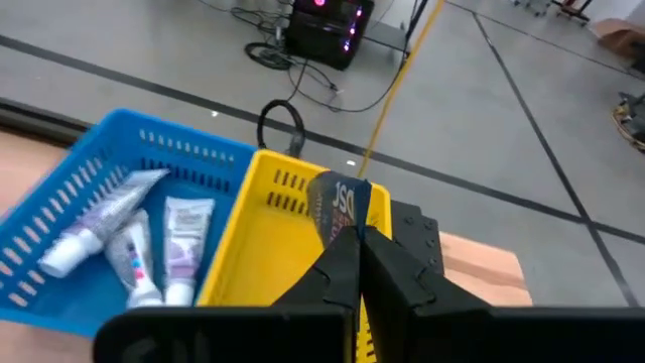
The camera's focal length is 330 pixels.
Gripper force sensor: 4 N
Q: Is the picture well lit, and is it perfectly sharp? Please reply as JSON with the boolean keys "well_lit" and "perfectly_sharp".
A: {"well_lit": true, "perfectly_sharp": false}
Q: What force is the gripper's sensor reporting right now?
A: The gripper force sensor reads 4 N.
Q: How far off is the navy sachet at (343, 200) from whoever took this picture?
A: 12 centimetres.
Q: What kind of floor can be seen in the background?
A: Grey tiles with dark lines
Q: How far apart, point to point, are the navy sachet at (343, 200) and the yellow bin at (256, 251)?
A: 17 centimetres.
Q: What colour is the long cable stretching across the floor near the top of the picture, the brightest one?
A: The brightest cable is yellow.
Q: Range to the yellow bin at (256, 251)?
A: 27 centimetres.
